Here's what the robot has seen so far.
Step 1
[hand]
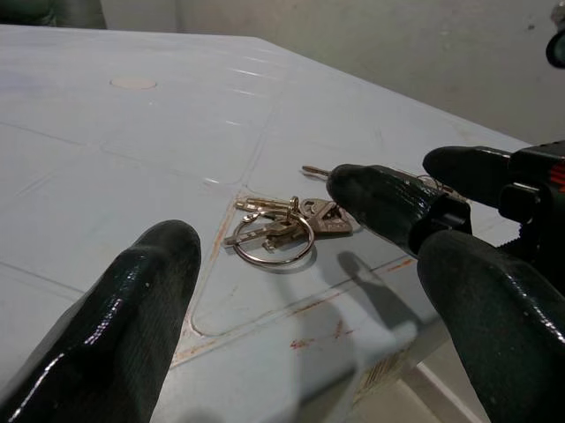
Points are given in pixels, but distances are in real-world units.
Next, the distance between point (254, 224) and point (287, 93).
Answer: about 28.8cm
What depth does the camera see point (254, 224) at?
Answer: about 19.0cm
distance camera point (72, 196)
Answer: about 19.0cm
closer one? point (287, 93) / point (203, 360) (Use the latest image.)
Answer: point (203, 360)
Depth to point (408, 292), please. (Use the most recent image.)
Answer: about 16.6cm
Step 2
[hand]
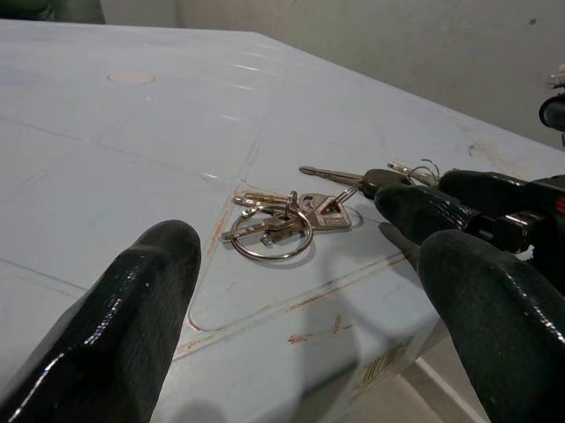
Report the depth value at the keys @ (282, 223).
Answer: about 18.2cm
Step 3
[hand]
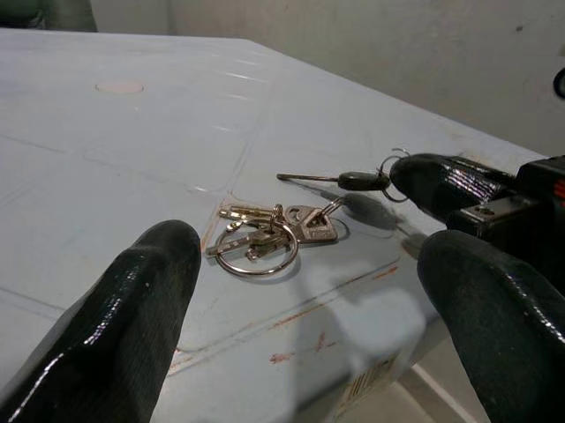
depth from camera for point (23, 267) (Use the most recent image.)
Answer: about 14.8cm
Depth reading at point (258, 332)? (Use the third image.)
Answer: about 13.8cm
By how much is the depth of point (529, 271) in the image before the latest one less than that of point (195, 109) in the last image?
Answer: 27.8cm
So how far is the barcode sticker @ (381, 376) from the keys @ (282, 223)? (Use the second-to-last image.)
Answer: about 8.2cm
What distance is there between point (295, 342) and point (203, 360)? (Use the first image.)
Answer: about 3.4cm
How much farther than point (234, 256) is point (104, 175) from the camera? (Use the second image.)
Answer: about 4.2cm
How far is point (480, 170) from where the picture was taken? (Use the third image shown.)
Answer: about 17.7cm
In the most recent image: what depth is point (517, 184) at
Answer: about 16.0cm
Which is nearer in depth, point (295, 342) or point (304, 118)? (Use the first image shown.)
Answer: point (295, 342)
